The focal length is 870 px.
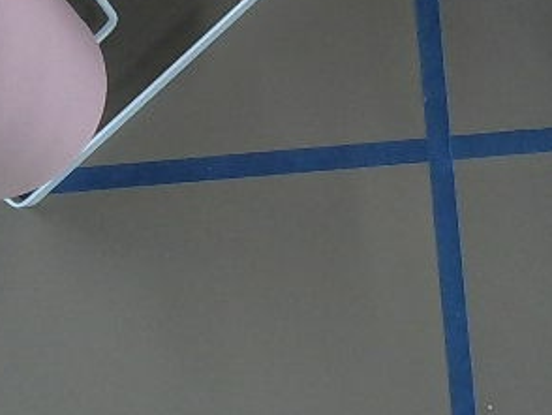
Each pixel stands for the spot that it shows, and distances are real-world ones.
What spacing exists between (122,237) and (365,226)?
0.099 meters

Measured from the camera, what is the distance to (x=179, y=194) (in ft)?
1.177

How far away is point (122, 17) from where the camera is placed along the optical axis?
35.6cm

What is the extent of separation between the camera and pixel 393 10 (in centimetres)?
35.3

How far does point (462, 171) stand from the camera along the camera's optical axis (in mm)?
355

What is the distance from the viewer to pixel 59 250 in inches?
14.21

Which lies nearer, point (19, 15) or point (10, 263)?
point (19, 15)

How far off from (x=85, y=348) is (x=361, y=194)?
0.422 ft

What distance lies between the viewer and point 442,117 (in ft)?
1.162

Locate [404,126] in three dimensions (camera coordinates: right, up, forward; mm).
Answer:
(53, 33, 355)

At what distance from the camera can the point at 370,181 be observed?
356 mm

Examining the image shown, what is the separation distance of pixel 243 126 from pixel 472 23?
0.103m

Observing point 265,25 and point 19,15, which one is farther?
point 265,25

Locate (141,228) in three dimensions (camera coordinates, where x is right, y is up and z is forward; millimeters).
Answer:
(-55, -8, 360)

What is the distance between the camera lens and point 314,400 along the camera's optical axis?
0.360 m

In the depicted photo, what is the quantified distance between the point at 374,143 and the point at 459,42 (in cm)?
5.4

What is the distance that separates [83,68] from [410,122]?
0.461 feet

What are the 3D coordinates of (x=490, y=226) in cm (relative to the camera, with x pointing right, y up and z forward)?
(8.8, -0.8, 35.5)

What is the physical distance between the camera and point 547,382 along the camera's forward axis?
0.356 metres

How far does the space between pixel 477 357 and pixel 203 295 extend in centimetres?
11.4
